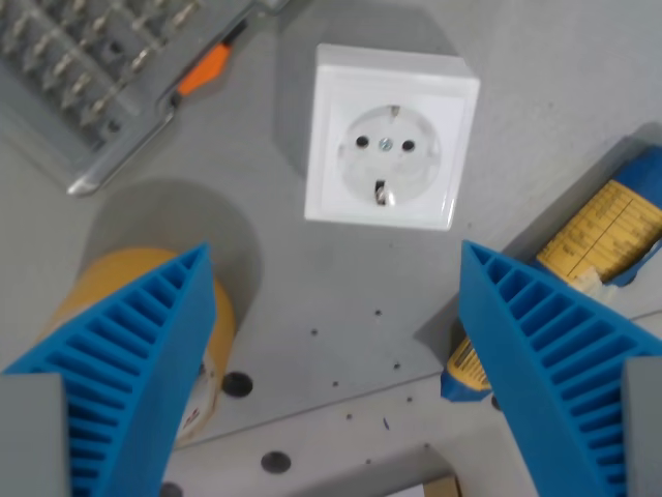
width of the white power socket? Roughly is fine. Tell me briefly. Measured across, the white power socket comes to 0.06 m.
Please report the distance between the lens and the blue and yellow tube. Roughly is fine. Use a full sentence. The distance from the camera to the blue and yellow tube is 0.28 m.
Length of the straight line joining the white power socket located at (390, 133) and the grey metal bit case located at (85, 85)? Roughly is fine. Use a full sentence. distance from the white power socket located at (390, 133) to the grey metal bit case located at (85, 85) is roughly 0.13 m
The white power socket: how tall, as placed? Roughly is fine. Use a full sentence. As it sits, the white power socket is 0.05 m tall.
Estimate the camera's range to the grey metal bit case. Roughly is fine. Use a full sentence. In this image, the depth of the grey metal bit case is roughly 0.26 m.
